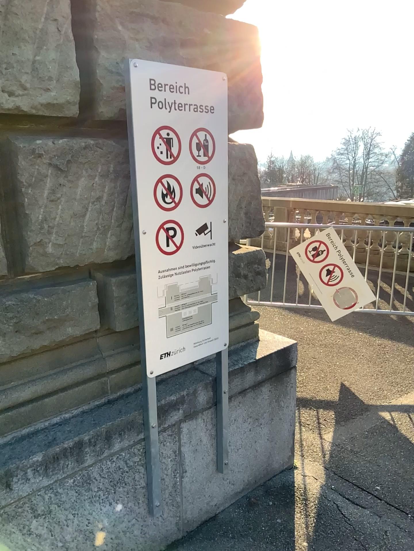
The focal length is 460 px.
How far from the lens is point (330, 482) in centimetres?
239

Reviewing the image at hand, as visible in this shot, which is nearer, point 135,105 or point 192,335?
point 135,105

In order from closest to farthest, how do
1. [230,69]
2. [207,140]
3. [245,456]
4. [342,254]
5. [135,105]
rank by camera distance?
1. [135,105]
2. [207,140]
3. [230,69]
4. [245,456]
5. [342,254]

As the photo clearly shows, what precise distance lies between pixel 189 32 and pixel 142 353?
125 cm

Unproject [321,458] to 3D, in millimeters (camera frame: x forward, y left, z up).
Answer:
(2588, -651, -1070)

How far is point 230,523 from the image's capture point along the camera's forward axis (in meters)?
2.10

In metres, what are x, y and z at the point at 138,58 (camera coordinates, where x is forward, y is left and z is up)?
(1.69, 0.25, 0.78)

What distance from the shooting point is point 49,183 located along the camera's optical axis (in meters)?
1.53

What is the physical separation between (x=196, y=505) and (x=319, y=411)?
4.49 ft

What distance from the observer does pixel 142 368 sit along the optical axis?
5.61ft

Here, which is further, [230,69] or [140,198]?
[230,69]

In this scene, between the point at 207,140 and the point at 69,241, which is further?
the point at 207,140

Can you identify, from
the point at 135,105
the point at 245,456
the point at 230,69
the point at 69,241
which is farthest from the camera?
the point at 245,456

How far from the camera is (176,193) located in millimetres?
1648

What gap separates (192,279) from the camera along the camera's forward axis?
1.77 m

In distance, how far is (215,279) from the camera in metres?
1.88

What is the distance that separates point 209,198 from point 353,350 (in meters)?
3.06

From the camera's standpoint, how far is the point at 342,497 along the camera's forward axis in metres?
2.29

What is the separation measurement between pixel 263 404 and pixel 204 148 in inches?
49.9

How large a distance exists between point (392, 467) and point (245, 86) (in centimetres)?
215

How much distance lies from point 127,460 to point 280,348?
36.8 inches

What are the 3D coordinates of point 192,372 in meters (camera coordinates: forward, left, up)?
(1.94, 0.06, -0.44)

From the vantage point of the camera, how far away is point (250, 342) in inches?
91.0
